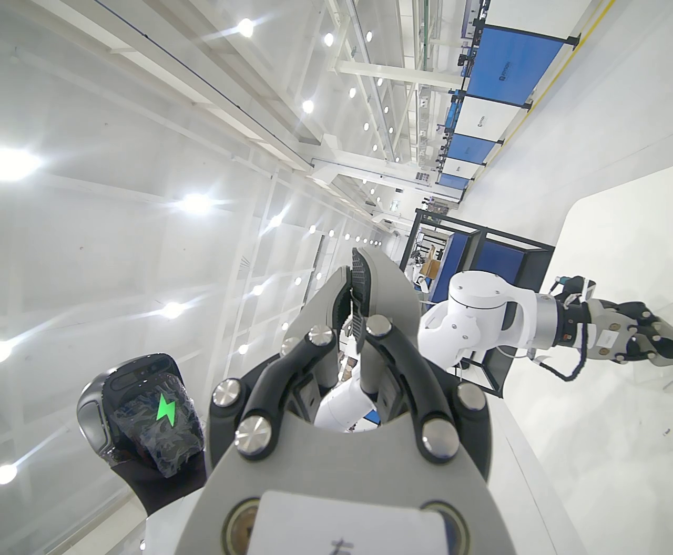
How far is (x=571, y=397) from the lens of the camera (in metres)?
0.472

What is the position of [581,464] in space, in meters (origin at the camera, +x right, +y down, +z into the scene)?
(0.391, 0.334, 0.387)

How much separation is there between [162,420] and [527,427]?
775 mm

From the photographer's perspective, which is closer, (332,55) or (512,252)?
(512,252)

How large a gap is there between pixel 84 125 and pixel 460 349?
3.268 m

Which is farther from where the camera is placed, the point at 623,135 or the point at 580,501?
the point at 623,135

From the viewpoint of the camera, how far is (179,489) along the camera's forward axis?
0.398 m

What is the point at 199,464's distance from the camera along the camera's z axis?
43.1cm

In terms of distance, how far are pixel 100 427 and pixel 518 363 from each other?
38.26 inches

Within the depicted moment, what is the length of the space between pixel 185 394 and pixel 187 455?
11.6cm

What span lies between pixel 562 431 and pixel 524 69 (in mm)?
4509

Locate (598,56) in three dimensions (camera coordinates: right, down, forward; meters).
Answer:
(2.355, -1.971, 2.138)

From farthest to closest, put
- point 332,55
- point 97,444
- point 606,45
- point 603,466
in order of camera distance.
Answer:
1. point 332,55
2. point 606,45
3. point 97,444
4. point 603,466

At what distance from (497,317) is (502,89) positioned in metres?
4.794

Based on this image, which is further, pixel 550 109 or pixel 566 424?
pixel 550 109

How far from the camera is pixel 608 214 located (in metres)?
0.540

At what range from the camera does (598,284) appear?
50.7 centimetres

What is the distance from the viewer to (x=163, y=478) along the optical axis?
399 millimetres

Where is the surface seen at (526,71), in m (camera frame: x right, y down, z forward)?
(2.418, -2.625, 3.250)

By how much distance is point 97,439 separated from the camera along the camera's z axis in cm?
39.6

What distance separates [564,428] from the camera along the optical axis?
0.458 meters

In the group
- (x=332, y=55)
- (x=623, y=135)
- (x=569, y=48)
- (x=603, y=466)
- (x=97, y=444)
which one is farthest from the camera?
(x=332, y=55)

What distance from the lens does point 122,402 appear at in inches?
15.94
